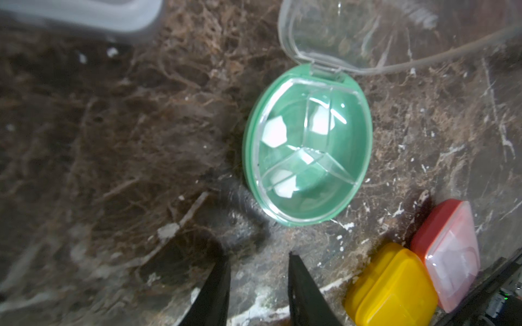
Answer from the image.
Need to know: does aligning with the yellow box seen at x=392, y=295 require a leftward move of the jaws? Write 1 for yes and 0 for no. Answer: 0
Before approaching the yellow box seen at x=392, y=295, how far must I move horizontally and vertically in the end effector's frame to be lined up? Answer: right by 0.101 m / down by 0.057 m
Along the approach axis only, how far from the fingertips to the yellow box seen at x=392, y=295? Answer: 0.018 m
